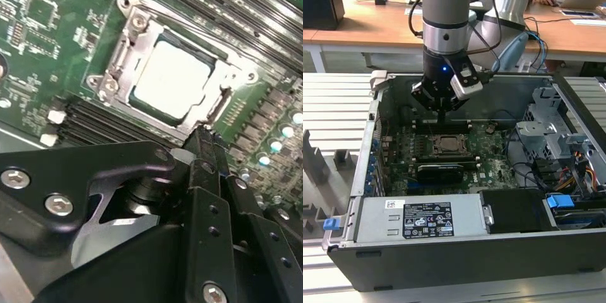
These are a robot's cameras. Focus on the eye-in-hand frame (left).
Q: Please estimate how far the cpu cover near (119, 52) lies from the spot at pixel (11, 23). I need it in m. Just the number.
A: 0.072
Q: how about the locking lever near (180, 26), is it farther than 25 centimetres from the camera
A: No.
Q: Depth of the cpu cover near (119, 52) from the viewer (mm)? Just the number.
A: 203
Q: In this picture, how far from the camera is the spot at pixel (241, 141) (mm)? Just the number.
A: 224
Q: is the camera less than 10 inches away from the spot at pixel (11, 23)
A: Yes.
